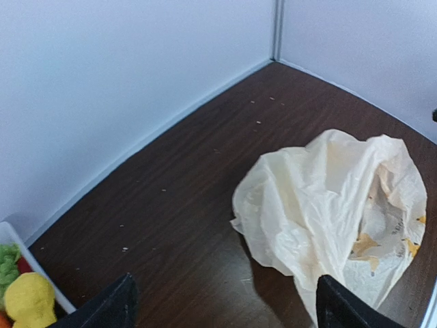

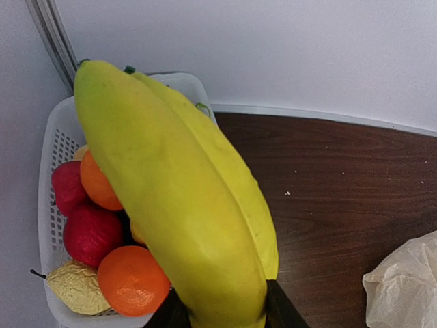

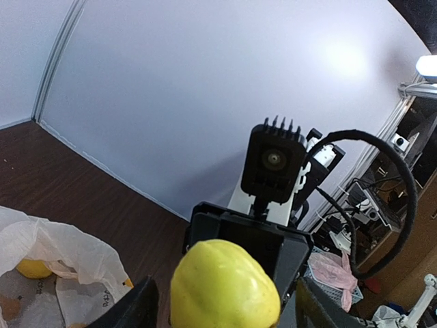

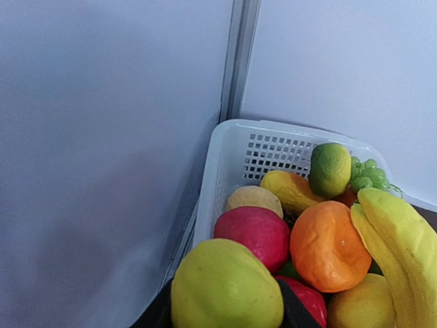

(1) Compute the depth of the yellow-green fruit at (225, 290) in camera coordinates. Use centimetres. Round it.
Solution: 6 centimetres.
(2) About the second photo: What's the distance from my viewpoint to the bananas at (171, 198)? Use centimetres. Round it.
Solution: 6 centimetres.
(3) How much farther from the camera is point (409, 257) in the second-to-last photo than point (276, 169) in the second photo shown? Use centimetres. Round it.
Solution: 146 centimetres.
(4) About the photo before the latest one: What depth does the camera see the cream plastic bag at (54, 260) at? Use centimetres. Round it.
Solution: 25 centimetres.
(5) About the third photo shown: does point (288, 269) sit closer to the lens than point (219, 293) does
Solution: No.
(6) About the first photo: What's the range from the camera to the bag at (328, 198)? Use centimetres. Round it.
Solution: 25 centimetres.
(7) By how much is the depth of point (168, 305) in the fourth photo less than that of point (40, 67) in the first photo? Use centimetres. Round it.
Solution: 21 centimetres.
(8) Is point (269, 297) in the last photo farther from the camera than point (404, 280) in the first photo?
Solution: No.
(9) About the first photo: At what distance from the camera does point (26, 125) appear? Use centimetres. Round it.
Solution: 30 centimetres.
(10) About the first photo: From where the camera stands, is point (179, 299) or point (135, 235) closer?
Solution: Point (179, 299).
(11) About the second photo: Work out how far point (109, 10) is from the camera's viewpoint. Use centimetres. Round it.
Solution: 26 centimetres.
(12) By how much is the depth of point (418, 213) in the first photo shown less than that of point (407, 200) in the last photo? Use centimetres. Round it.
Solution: 8 centimetres.
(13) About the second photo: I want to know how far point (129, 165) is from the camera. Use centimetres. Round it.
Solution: 6 centimetres.
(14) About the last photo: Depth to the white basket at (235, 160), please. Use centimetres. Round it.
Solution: 33 centimetres.
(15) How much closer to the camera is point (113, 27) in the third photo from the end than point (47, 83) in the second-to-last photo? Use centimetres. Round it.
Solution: 28 centimetres.
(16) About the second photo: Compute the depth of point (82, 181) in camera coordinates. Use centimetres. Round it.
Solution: 22 centimetres.
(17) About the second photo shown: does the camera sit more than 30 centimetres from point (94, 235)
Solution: No.
